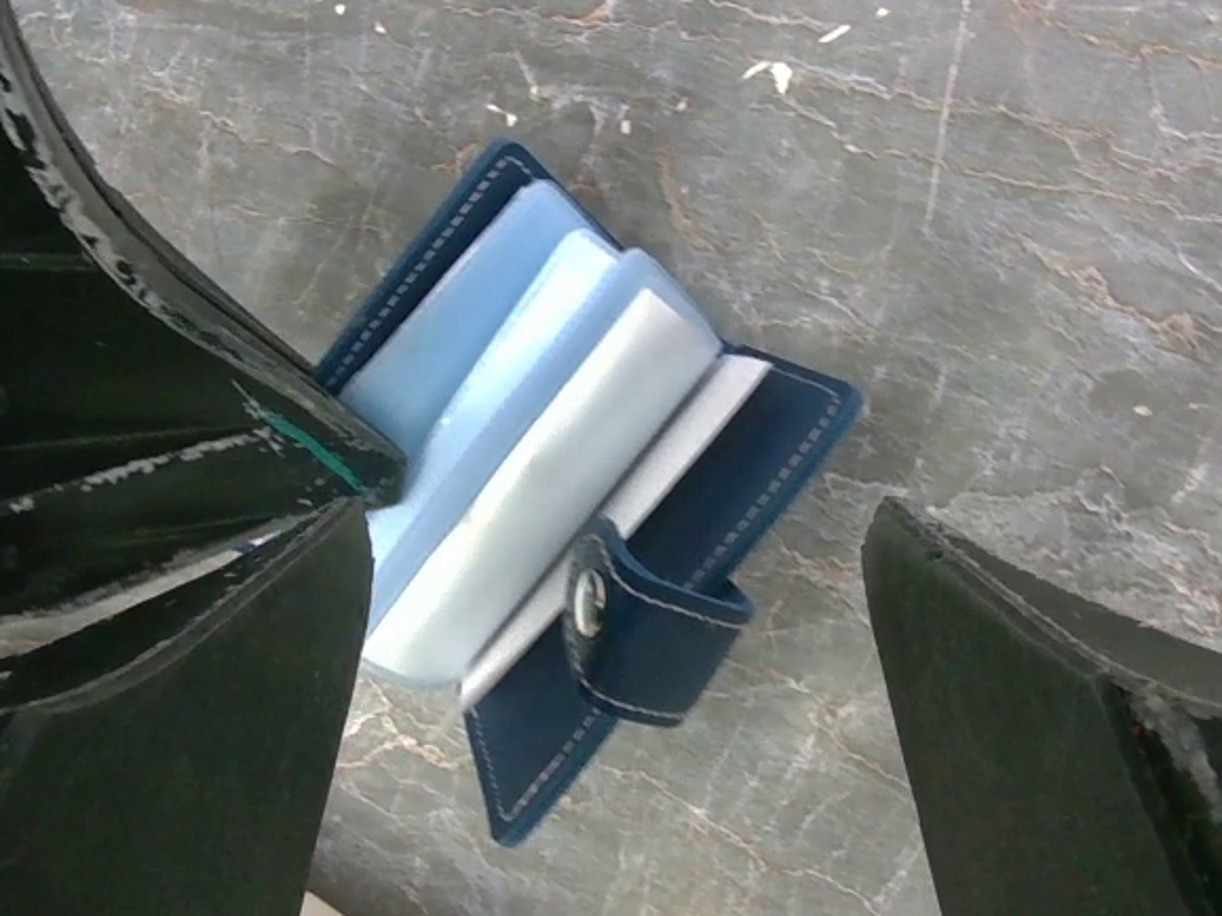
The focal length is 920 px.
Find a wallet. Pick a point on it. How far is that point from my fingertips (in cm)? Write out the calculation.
Where the fingertips would meet: pixel (616, 515), depth: about 15.0 cm
Wallet: pixel (615, 440), depth: about 17.5 cm
Ahead = object depth - fingertip depth = 17.5 - 15.0 = 2.5 cm
Right of the fingertips: about -0.1 cm
Down from the fingertips: about -1.2 cm
Distance = sqrt(ahead^2 + right^2 + down^2) = sqrt(2.5^2 + (-0.1)^2 + (-1.2)^2) = 2.8 cm
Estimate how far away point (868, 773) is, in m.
0.221
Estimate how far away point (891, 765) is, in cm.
22.1
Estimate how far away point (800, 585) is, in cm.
22.6
